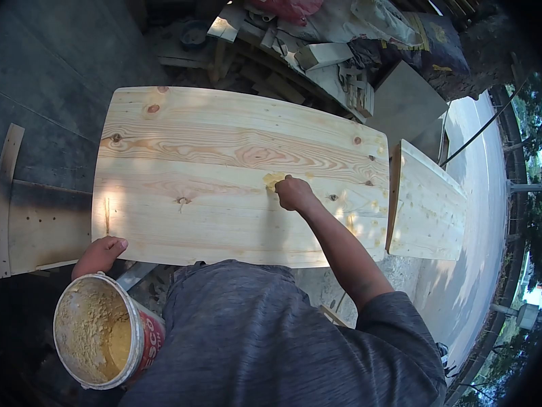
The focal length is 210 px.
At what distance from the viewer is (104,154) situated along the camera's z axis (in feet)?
1.660

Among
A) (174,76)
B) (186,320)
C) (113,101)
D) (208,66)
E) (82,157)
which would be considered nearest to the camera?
(186,320)

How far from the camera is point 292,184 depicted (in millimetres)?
515

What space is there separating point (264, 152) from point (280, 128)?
0.359 feet

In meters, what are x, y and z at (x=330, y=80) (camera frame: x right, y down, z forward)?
(0.338, -0.664, 0.961)

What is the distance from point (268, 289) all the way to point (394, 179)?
95.2cm

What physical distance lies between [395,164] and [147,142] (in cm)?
112.5

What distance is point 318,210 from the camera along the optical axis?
0.450 meters

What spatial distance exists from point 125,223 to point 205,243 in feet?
0.886

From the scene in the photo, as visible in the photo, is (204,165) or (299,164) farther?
(299,164)

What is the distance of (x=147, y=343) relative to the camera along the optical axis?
0.661ft

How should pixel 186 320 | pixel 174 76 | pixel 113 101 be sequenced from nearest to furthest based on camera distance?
pixel 186 320 < pixel 113 101 < pixel 174 76

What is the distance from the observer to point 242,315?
257 millimetres

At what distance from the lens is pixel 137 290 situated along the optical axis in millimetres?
1208

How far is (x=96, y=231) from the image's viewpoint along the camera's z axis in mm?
491

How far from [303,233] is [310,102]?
1105 millimetres

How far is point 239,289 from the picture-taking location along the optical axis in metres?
0.318

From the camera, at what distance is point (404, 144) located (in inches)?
36.67

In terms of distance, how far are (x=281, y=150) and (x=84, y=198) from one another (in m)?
0.795

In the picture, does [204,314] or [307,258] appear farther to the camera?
[307,258]

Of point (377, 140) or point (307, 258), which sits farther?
point (377, 140)

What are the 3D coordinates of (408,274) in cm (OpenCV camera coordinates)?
(187.2, 93.2, 222.5)

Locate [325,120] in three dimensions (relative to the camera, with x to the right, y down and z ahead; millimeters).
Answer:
(219, -324, 756)
